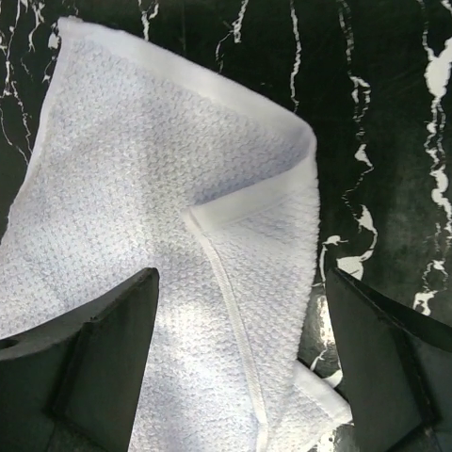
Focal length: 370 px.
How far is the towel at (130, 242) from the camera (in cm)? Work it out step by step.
True span ≈ 17.9 cm
Edges: (10, 209), (309, 291)
Apparent span = √((309 − 10)² + (291 − 209)²) = 310 px
Distance from the camera = focal length × true span ÷ apparent span = 370 × 17.9 ÷ 310 = 21.4 cm
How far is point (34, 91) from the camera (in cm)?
21.0
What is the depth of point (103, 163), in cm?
20.1
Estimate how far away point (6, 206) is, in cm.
23.1
